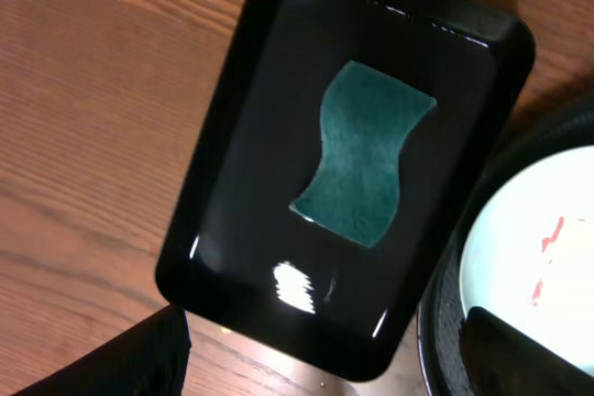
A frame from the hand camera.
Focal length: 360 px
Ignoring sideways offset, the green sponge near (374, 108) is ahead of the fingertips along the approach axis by 0.175 metres.
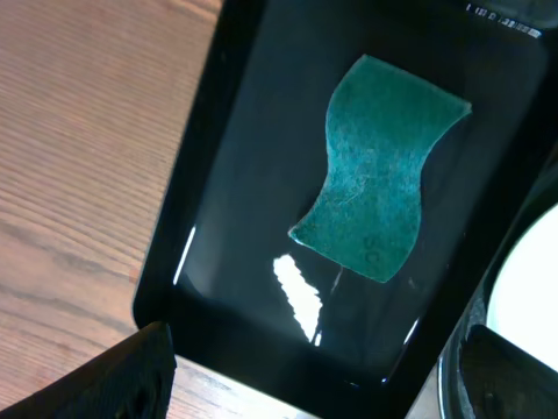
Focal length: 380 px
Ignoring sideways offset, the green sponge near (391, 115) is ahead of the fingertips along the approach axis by 0.137 metres.
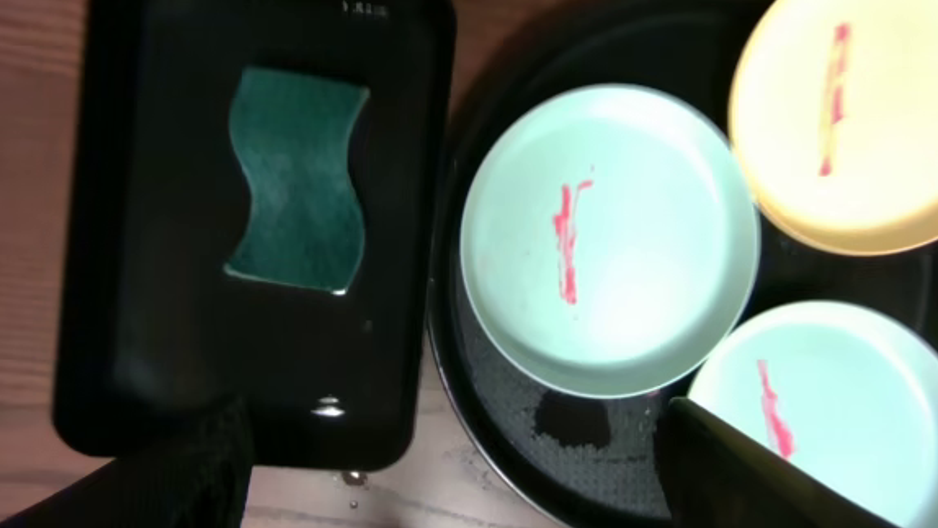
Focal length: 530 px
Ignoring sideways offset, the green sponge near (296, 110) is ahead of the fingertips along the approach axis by 0.215 metres.
